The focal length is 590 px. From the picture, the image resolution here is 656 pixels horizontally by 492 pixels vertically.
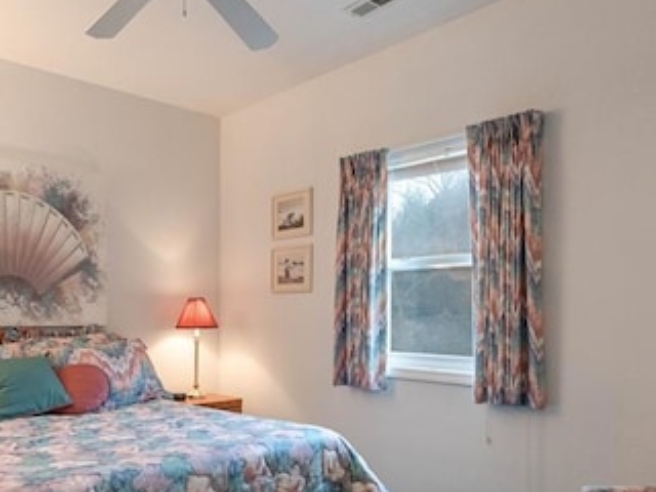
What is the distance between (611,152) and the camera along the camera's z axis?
2.84 meters

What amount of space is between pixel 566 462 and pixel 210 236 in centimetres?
289

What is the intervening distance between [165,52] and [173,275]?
157 centimetres

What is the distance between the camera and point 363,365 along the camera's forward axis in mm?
3447

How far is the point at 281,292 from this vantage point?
4113mm

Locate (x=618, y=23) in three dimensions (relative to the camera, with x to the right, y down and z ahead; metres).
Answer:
(1.22, -0.93, 2.88)

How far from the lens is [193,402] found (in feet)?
11.8

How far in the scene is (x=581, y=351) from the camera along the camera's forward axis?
2.81 meters

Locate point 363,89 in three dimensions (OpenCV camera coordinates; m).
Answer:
(0.19, -0.93, 3.79)

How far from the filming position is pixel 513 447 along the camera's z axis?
2950 mm

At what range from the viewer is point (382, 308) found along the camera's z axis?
3.53m

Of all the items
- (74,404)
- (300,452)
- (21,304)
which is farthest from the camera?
(21,304)

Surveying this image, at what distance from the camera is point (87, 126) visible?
3.88 meters

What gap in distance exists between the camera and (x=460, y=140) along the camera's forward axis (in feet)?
11.0

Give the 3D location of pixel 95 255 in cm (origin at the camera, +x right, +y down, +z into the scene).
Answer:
(-156, 6, 376)

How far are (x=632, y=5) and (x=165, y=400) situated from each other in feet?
9.63

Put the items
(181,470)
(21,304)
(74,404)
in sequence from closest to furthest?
1. (181,470)
2. (74,404)
3. (21,304)

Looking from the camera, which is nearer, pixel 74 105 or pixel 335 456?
pixel 335 456

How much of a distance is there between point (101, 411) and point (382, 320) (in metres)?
1.67

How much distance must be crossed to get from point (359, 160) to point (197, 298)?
159 centimetres

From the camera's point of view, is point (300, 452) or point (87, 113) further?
point (87, 113)

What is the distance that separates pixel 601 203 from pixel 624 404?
0.88m
